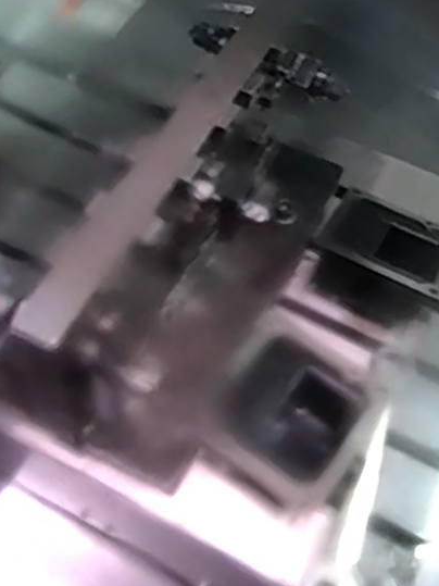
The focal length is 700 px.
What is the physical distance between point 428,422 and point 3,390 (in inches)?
18.57

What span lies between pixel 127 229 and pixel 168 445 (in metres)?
0.255

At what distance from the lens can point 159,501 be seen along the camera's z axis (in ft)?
2.390

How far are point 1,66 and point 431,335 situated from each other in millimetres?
642

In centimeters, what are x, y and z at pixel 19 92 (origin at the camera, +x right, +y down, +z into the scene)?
(-26.7, -26.5, 94.3)

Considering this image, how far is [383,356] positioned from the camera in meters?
0.824

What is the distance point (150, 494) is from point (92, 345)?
21.0 cm

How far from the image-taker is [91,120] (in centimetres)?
102.5

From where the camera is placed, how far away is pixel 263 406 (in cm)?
71.6

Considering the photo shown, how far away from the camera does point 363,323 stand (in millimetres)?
883

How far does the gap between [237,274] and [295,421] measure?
211 millimetres

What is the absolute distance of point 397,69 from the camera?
68.38 inches

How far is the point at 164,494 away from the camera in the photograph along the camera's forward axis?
72.7cm

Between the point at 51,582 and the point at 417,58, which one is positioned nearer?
the point at 51,582

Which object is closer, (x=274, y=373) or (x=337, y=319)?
(x=274, y=373)

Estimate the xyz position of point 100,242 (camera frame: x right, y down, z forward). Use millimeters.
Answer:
(-99, -41, 581)

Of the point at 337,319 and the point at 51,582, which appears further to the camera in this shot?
the point at 51,582

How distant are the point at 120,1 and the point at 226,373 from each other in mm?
1511

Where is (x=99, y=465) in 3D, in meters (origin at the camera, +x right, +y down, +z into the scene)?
(-0.127, 0.184, 0.725)

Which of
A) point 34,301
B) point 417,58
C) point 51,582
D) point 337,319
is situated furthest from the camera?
point 417,58

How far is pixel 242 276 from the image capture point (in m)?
0.846

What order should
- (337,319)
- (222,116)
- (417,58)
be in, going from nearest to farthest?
(222,116), (337,319), (417,58)

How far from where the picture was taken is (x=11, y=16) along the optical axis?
6.486 ft
